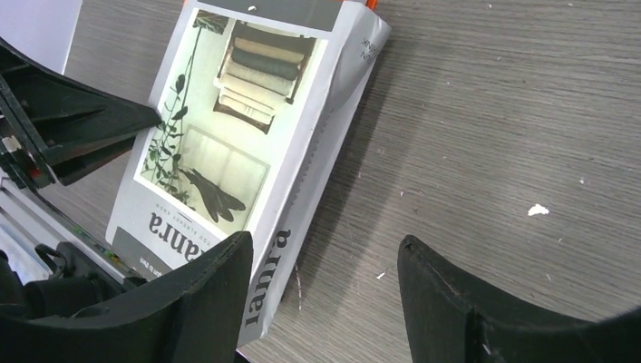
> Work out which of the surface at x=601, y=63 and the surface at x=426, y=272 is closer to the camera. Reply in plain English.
Closer: the surface at x=426, y=272
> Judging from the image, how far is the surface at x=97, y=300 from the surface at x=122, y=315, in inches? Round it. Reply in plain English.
It comes to 15 inches.
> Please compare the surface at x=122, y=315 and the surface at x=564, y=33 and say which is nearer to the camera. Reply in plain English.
The surface at x=122, y=315 is closer to the camera.
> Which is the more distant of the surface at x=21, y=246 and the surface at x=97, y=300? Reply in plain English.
The surface at x=21, y=246 is farther.
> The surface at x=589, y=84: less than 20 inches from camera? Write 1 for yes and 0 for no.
1
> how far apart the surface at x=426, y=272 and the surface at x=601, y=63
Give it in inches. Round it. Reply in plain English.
About 7 inches apart.
